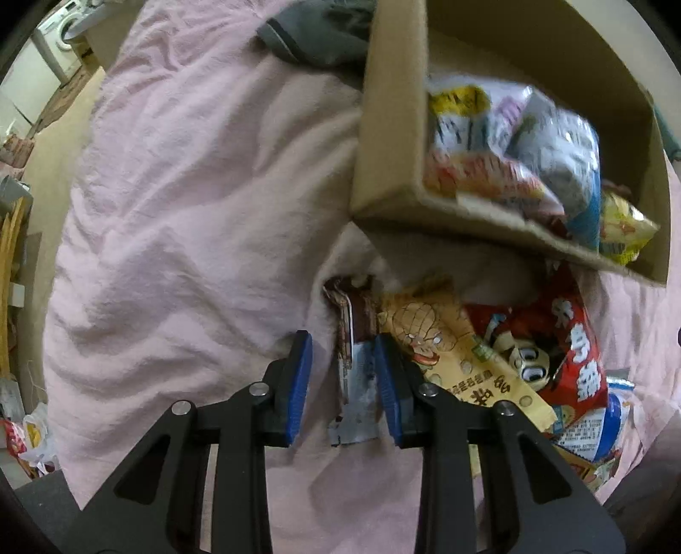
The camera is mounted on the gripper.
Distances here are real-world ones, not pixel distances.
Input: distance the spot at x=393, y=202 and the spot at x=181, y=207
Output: ~12.2cm
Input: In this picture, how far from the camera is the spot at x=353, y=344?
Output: About 11.0cm from the camera.
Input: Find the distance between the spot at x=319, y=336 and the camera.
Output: 12.2cm or so.
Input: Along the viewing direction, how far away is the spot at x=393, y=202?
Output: The camera is 6.7cm from the spot at x=393, y=202.
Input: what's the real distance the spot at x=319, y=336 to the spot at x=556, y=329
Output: Estimated: 12.8cm.
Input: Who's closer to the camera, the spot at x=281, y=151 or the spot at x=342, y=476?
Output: Looks like the spot at x=342, y=476.
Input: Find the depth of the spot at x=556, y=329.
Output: 10.3cm.
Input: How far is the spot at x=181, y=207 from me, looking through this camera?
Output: About 12.6cm from the camera.
